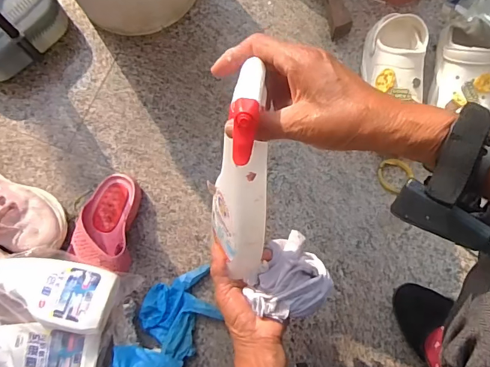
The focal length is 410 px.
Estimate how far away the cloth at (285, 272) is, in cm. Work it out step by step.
Edges: (252, 309), (320, 260)
Real size ~ 10.5 cm
Size in the image = sqrt((320 - 252)**2 + (309 - 260)**2) = 84 px
Depth = focal length * real size / size in the image = 410 * 10.5 / 84 = 51.2 cm
